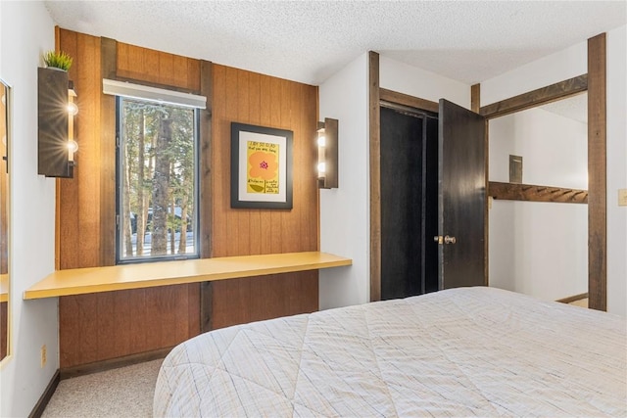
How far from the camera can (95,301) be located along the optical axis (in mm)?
2357

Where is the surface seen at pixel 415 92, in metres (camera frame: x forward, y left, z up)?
(2.93, -0.94, 1.07)

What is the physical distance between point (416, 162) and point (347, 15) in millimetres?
1593

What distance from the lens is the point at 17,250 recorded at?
1.60m

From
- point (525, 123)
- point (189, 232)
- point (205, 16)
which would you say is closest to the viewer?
point (205, 16)

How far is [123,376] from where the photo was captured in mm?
2271

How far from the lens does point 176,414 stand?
862 millimetres

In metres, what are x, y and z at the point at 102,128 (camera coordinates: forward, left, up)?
(2.38, 1.58, 0.60)

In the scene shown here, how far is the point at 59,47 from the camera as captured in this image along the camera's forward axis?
2252 mm

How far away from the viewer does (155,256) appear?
102 inches

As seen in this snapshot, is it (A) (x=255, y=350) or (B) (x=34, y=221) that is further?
(B) (x=34, y=221)

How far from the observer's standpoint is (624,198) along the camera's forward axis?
2.20 m

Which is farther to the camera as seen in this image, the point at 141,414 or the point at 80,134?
the point at 80,134

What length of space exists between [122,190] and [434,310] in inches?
93.5

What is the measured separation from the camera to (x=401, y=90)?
111 inches

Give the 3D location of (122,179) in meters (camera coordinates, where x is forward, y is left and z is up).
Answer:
(2.48, 1.49, 0.23)

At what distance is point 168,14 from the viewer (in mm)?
2092

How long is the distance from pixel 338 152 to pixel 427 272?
1500 mm

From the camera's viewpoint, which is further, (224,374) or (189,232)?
(189,232)

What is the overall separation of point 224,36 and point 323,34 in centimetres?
73

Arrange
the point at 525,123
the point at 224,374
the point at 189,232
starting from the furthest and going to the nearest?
the point at 525,123 → the point at 189,232 → the point at 224,374

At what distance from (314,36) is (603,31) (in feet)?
6.87

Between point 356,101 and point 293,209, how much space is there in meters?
1.18
